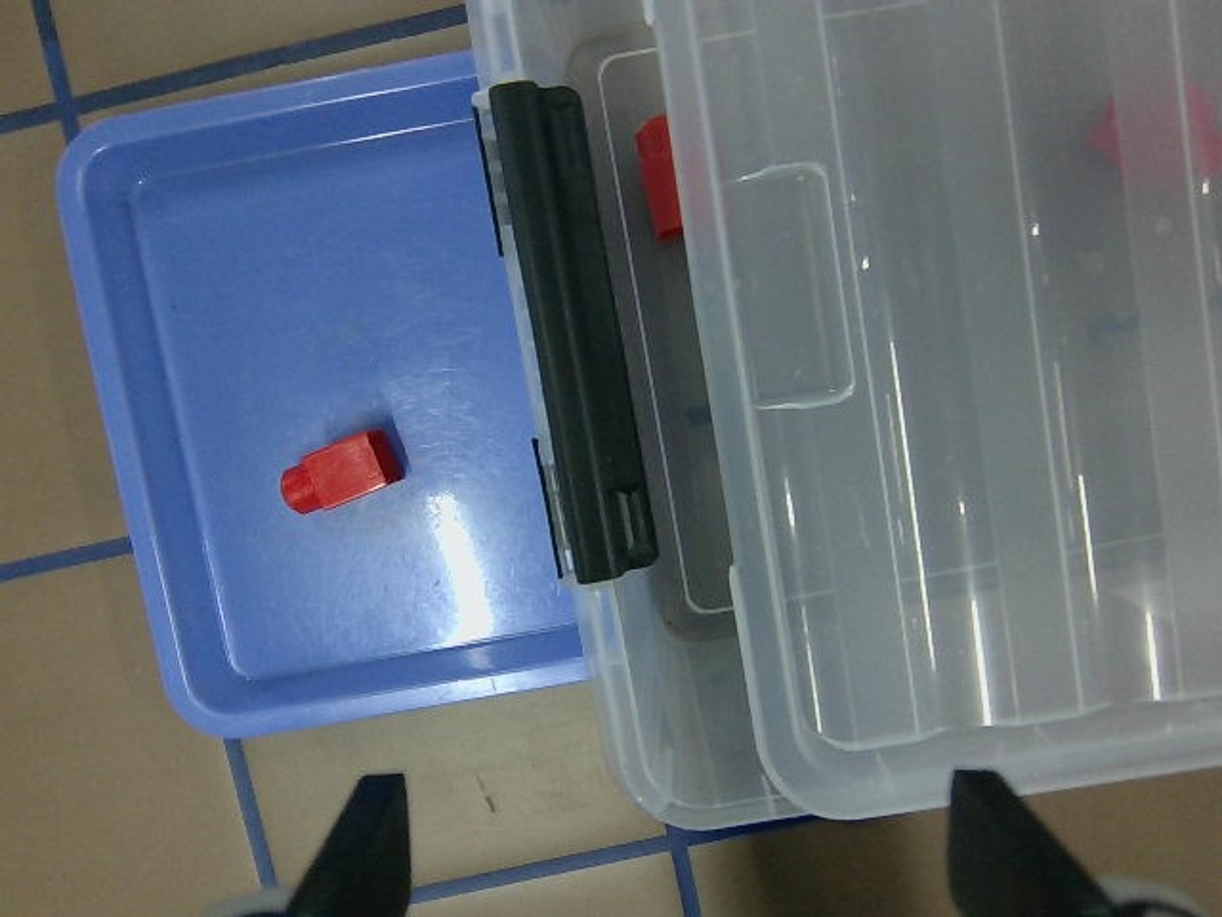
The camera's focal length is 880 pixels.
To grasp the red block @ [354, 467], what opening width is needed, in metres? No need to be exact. 0.03 metres
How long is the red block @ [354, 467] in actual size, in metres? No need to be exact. 0.06 metres
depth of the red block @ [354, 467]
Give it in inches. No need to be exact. 18 inches
